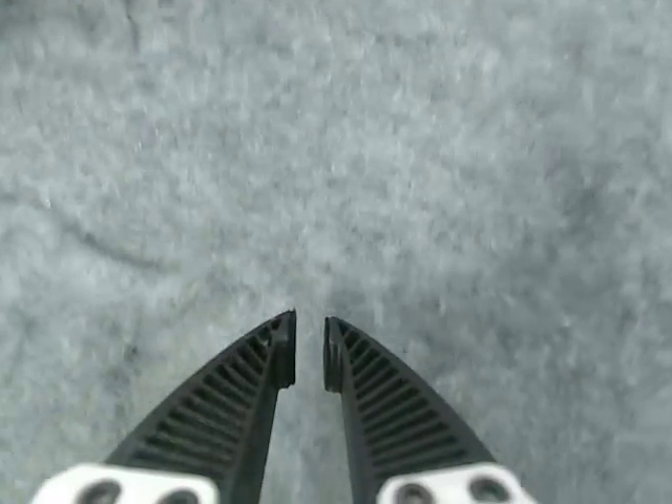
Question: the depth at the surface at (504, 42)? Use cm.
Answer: Approximately 19.3 cm

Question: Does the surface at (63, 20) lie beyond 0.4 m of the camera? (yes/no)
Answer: No

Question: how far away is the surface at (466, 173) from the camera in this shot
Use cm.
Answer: Approximately 17.8 cm

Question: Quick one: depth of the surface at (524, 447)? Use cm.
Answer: Approximately 15.6 cm

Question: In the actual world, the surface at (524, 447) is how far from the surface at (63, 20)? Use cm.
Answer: Approximately 23.0 cm

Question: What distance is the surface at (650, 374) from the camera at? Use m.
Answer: Approximately 0.165 m

